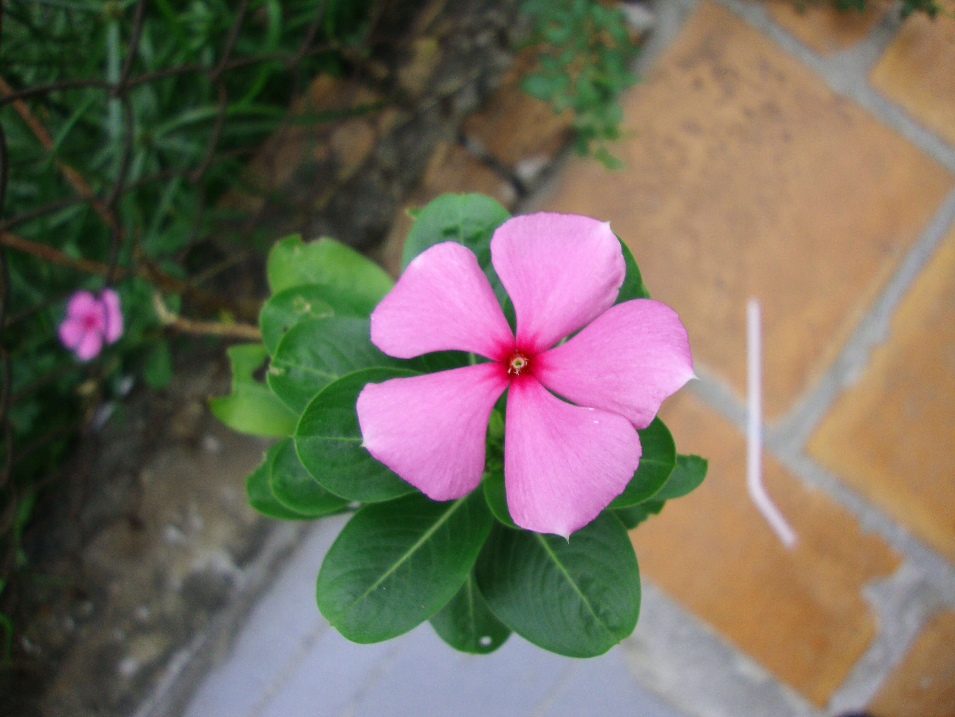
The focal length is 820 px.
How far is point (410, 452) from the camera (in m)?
0.11
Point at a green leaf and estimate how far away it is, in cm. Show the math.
Pixel: (399, 564)
Opposite edges: (325, 616), (483, 503)
Span in pixels = √((483 − 325)² + (616 − 503)²) = 194 px
Actual span ≈ 3.0 cm
Distance = focal length × actual span / span in pixels = 820 × 3.0 / 194 = 12.7 cm
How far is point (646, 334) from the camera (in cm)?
10.4
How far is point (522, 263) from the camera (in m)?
0.11
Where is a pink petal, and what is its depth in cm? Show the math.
Pixel: (621, 360)
Opposite edges: (541, 381), (688, 343)
Span in pixels = √((688 − 541)² + (381 − 343)²) = 152 px
Actual span ≈ 2.0 cm
Distance = focal length × actual span / span in pixels = 820 × 2.0 / 152 = 10.8 cm
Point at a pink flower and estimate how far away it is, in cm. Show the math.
Pixel: (531, 368)
Opposite edges: (365, 442), (668, 308)
Span in pixels = √((668 − 365)² + (442 − 308)²) = 331 px
Actual span ≈ 4.4 cm
Distance = focal length × actual span / span in pixels = 820 × 4.4 / 331 = 10.9 cm
